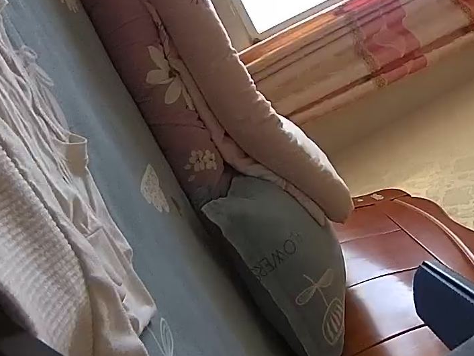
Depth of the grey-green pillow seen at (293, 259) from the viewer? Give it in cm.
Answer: 92.1 centimeters
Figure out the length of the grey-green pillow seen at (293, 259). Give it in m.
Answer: 0.418 meters
